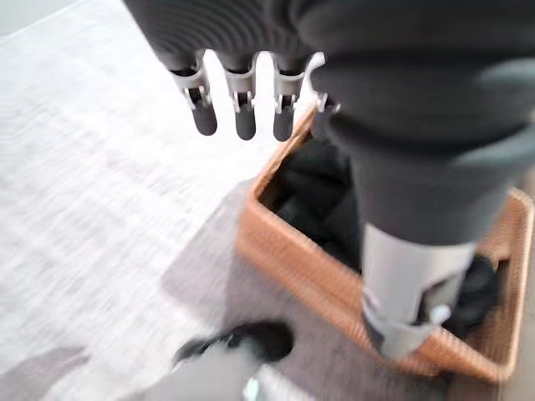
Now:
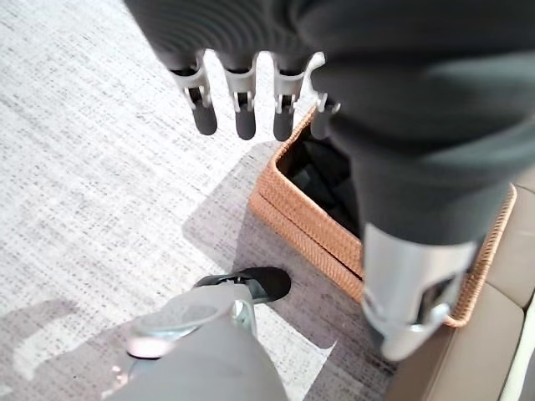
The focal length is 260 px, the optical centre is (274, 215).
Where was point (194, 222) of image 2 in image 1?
[172, 275]
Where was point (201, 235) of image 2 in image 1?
[181, 289]
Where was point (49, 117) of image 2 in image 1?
[14, 172]
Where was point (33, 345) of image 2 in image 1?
out of view
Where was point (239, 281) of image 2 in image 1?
[231, 339]
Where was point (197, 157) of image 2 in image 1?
[175, 201]
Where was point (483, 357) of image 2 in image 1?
out of view
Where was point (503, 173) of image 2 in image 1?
on the gripper
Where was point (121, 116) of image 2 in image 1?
[92, 165]
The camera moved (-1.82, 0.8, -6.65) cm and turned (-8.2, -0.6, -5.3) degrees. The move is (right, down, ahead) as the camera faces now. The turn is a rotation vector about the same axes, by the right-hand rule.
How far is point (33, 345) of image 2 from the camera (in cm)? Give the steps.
In image 1: out of view, so can't triangulate
Depth by eye ≈ 49.7 cm
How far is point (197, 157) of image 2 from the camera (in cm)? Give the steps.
In image 1: (175, 201)
Lens distortion: small
Corrected for the turn = (175, 201) rotated by (8.2, 0.6, 5.3) degrees = (180, 154)
Disparity in x = 180 - 197 = -17 px
Pixels from centre = 180 - 274 = -94 px
Depth = (focal length · move right - pixels from centre · move ahead) / disparity = (260 · (-1.82) - (-94) · (-6.65)) / (-17) = (-473.2 - 625.1) / (-17) = -1098.3 / (-17) = 64.6 cm
